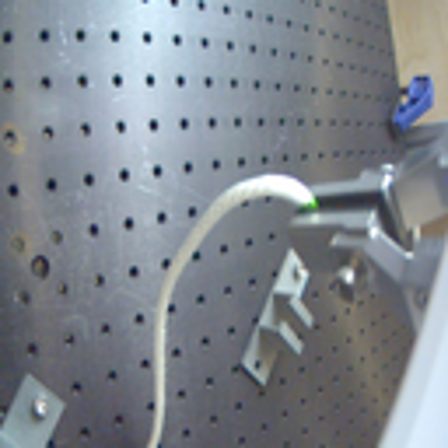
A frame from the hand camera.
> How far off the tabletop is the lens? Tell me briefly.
It's 234 millimetres up.
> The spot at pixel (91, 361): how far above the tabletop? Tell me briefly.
It's 0 millimetres up.
